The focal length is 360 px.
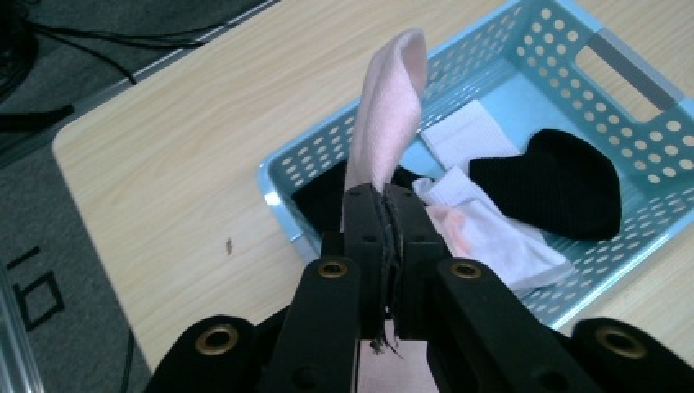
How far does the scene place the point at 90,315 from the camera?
0.957m

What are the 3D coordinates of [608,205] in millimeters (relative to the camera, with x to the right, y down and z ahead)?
(218, 7, 295)

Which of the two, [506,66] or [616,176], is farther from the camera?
[506,66]

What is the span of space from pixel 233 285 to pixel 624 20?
1.609 ft

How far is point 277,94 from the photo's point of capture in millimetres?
379

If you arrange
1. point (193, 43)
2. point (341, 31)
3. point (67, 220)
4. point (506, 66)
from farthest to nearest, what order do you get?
point (193, 43), point (67, 220), point (341, 31), point (506, 66)

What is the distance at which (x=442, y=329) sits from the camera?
0.241ft

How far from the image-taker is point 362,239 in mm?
83

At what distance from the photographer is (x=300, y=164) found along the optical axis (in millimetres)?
299

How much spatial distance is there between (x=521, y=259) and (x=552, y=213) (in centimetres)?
4.5

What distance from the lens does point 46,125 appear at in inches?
43.87

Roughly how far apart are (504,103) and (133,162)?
15.19 inches

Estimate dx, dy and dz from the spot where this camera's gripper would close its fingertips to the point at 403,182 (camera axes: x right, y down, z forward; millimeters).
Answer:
(41, -20, 207)

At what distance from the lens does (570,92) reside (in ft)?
1.083

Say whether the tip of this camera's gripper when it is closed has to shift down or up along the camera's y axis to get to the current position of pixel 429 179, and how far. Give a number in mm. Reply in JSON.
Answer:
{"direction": "up", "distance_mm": 24}

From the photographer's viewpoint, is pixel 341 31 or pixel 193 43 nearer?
pixel 341 31

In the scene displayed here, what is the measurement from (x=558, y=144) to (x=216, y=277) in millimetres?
338

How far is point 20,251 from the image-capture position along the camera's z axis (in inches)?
40.01

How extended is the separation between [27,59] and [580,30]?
158.5cm

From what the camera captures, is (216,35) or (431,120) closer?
(431,120)

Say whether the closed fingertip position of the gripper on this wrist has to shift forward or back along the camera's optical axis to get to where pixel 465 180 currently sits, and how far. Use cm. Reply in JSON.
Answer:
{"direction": "forward", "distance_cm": 18.5}

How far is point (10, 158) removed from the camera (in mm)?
1099

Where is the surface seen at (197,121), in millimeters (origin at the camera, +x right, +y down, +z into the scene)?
(-159, -79, 376)

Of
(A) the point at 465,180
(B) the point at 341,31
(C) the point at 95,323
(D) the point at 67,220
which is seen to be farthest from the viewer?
(D) the point at 67,220

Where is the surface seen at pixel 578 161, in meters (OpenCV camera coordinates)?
(0.207, -0.032, 0.315)

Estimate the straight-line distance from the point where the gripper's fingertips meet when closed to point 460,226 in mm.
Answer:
191

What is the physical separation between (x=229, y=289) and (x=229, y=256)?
0.030m
